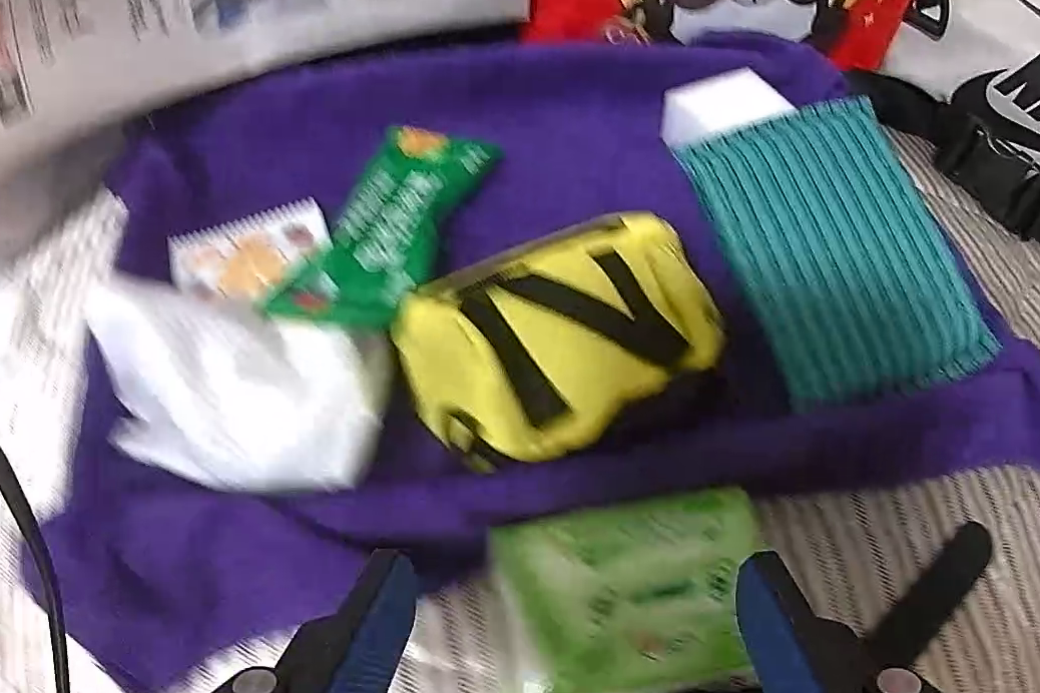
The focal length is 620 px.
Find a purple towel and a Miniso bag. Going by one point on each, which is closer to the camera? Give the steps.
Purple towel: at (171, 569), depth: about 13.3 cm
Miniso bag: at (561, 338), depth: about 18.2 cm
Compare the depths: 13.3 < 18.2
Answer: purple towel
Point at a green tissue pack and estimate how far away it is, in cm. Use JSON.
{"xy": [622, 601], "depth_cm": 14.7}
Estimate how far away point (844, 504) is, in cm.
19.9
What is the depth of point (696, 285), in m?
0.194
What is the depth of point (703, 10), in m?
0.263
